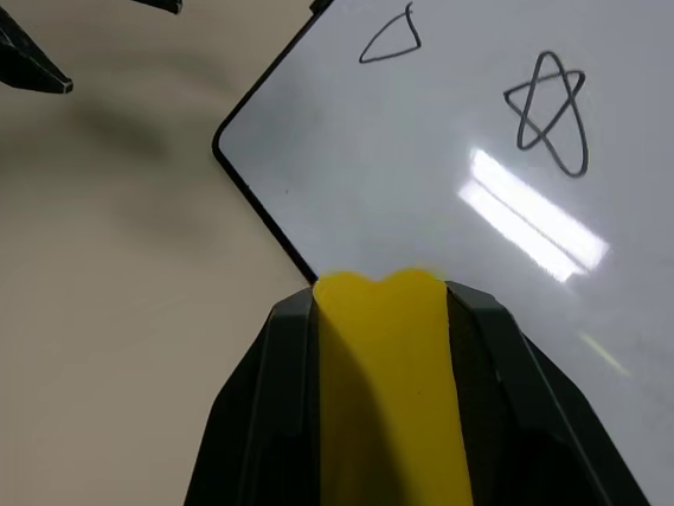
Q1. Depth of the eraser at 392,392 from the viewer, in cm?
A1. 8.5 cm.

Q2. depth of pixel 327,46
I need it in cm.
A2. 22.1 cm.

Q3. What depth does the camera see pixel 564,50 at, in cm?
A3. 16.6 cm.

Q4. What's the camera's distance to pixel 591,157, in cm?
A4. 15.3 cm.

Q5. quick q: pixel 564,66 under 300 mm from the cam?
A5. Yes.

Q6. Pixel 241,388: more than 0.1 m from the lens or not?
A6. No.

